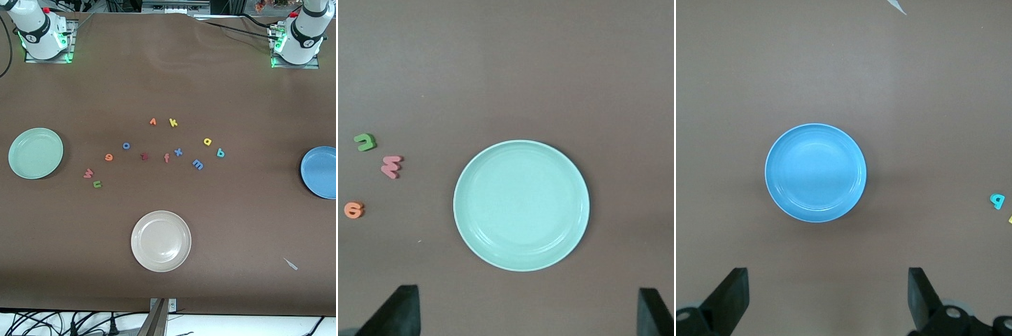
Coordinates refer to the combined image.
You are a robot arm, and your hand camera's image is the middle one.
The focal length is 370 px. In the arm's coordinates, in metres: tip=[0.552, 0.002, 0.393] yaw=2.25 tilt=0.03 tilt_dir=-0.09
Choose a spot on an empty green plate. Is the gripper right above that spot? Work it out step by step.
Empty green plate: at (523, 206)
Where the gripper would land: (551, 165)
Gap right in the picture ~ -0.044 m
Gap up in the picture ~ -0.063 m
Picture right, in the arm's axes = (cos(yaw), sin(yaw)) = (cos(2.25), sin(2.25)) = (-0.628, 0.778)
Picture up, in the arm's axes = (-sin(yaw), cos(yaw)) = (-0.778, -0.628)
Move = gap right * picture right + gap up * picture up = -0.044 * (-0.628, 0.778) + (-0.063) * (-0.778, -0.628) = (0.077, 0.005) m
Goal = tip + move = (0.552, 0.002) + (0.077, 0.005) = (0.629, 0.007) m
Length of the move = sqrt(0.077**2 + 0.005**2) = 0.077 m
Lined up (within 0.02 m)? 0.077 >= 0.02, so no
